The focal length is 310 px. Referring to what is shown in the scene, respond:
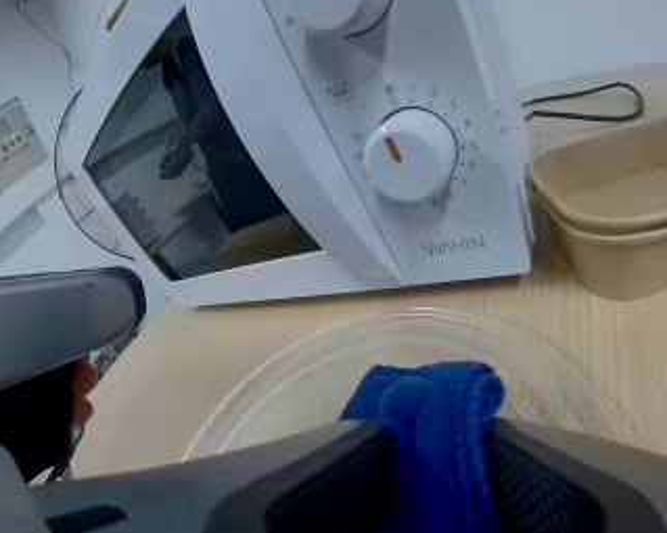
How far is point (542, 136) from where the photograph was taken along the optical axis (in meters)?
0.317

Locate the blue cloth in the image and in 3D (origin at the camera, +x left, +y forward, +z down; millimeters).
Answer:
(427, 419), at (-27, 90, 48)

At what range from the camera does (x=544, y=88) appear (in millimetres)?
517

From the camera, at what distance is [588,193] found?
0.570 ft

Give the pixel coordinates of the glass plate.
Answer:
[277,381]

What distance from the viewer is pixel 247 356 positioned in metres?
0.272

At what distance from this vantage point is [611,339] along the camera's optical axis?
10.8 centimetres

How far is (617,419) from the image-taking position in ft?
0.272

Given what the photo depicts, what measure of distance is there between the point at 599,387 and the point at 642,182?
6.48 inches

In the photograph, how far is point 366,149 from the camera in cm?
13.3

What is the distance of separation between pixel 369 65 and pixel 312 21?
0.030 metres

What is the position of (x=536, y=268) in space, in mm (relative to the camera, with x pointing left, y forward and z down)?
(-125, 170, 1)

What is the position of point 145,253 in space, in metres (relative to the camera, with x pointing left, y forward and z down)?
(0.226, 0.381, -0.015)

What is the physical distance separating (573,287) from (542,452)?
0.123 metres

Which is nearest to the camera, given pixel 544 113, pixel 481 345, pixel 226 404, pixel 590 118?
pixel 481 345

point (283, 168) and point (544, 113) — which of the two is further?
point (544, 113)

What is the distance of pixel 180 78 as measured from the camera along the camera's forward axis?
18.4 cm

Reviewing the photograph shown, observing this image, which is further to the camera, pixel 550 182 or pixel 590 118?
pixel 590 118

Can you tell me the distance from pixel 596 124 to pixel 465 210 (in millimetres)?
317
